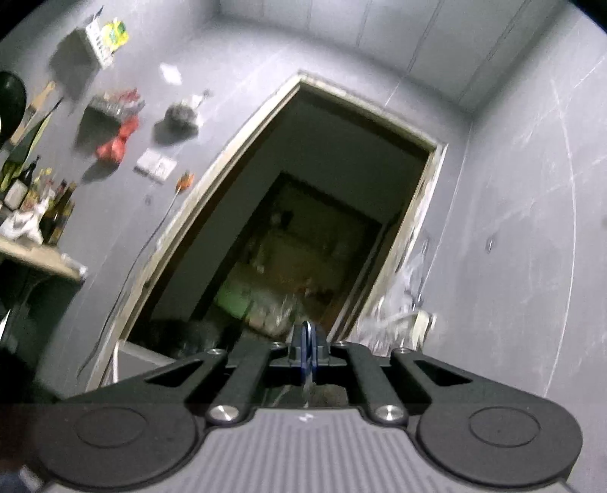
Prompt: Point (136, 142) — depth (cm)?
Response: 92.8 cm.

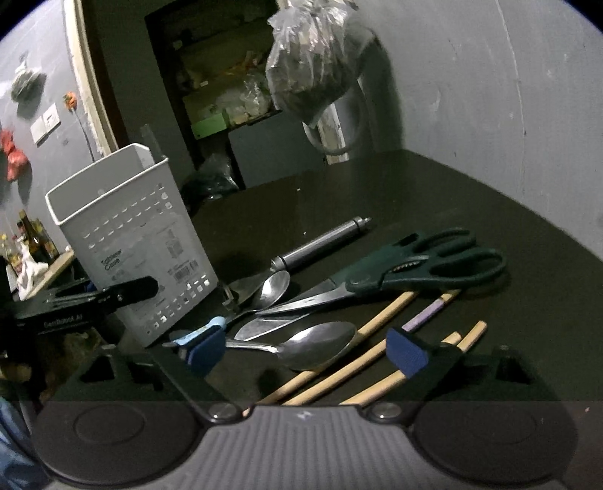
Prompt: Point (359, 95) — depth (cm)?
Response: 63.7 cm.

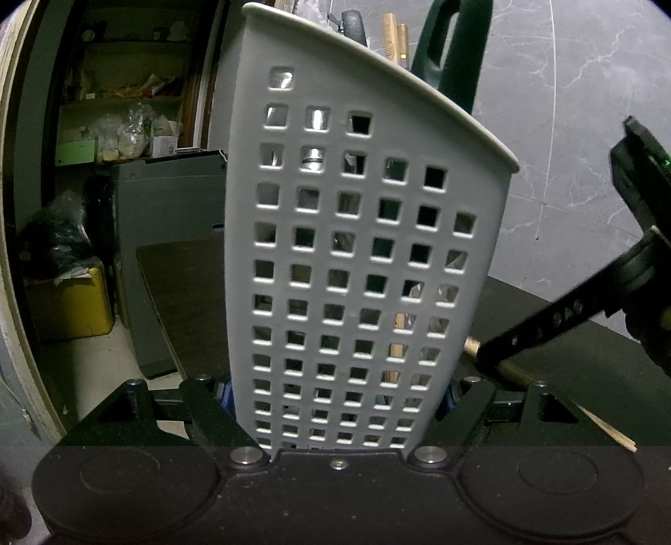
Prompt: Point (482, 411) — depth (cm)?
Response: 7.3 cm.

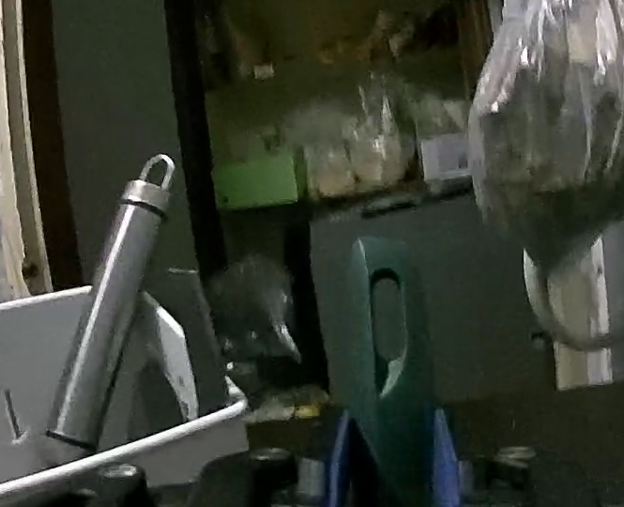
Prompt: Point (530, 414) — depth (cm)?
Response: 49.6 cm.

